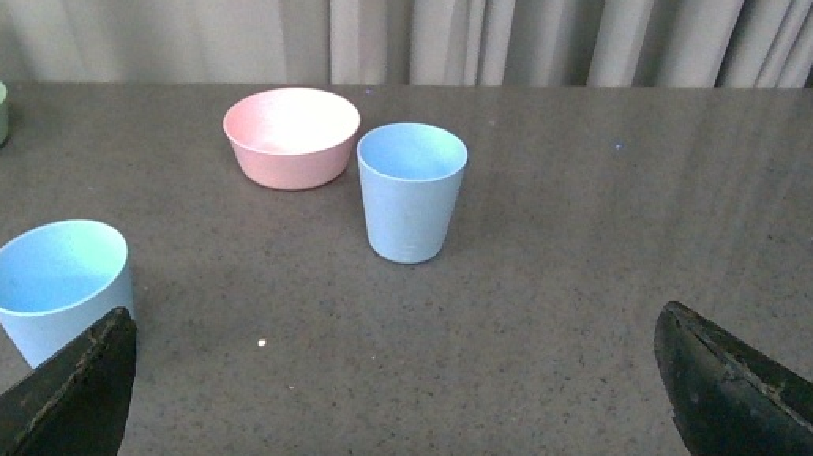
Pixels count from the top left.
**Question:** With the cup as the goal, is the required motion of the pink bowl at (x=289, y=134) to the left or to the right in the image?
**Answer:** right

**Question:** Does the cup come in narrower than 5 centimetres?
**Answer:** No

